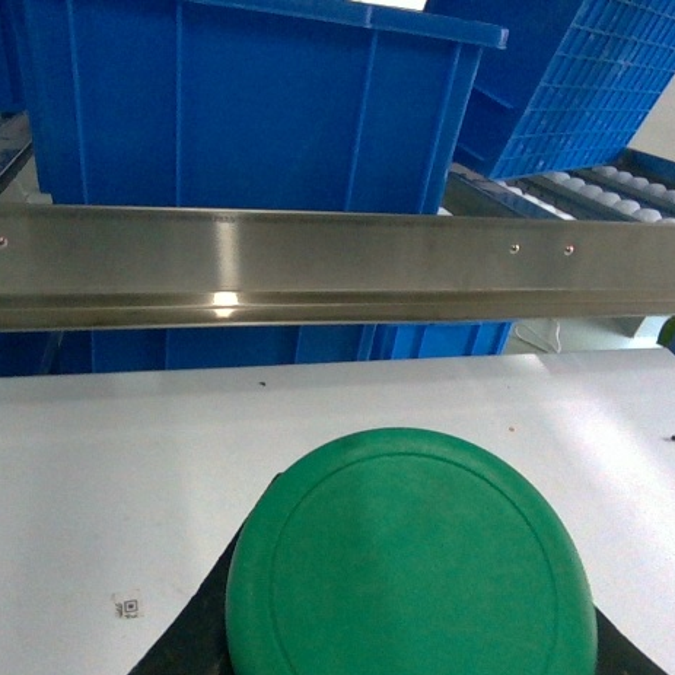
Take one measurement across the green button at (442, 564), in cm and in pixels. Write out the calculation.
Actual span ~ 4.1 cm
Endpoints: (231, 564), (580, 564)
Apparent span = 580 - 231 = 349 px
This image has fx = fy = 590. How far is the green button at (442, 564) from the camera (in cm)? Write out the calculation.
Distance from the camera = focal length * actual span / apparent span = 590 * 4.1 / 349 = 6.9 cm
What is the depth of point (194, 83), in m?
0.40
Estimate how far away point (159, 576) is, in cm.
38.7
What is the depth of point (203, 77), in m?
0.39
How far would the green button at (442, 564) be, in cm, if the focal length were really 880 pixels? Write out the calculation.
Distance from the camera = focal length * actual span / apparent span = 880 * 4.1 / 349 = 10.3 cm
